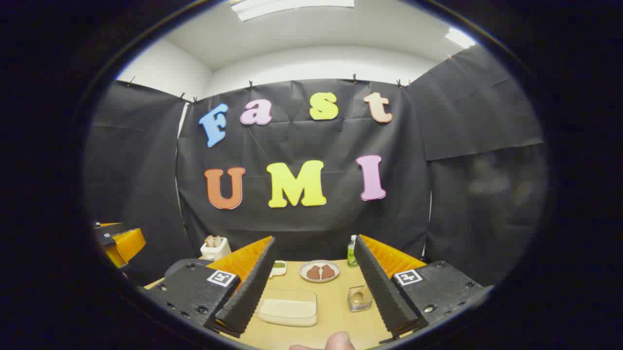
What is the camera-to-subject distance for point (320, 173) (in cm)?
95.8

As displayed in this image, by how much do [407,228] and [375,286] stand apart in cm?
105.0

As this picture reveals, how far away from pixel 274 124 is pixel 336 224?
84.7cm

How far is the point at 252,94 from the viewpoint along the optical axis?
1001 mm

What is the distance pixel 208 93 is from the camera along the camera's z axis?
1309 mm

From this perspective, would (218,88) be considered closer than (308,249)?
No

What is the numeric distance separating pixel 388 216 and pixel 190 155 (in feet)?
4.664

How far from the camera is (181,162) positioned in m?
0.786

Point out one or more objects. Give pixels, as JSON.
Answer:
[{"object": "small clear cup", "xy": [358, 298]}]

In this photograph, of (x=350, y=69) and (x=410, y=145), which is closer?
(x=410, y=145)

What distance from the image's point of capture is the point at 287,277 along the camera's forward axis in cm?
61.4

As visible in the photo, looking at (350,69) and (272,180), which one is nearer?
(272,180)

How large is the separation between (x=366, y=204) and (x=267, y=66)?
187.6 cm

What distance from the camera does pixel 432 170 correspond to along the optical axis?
0.869 m

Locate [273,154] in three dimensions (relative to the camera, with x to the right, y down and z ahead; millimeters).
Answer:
(-250, -169, 971)

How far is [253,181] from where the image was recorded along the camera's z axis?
94.4cm

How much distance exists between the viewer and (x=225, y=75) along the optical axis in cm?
134.7

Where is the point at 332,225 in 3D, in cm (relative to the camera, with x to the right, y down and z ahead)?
(12.1, 33.0, 90.7)
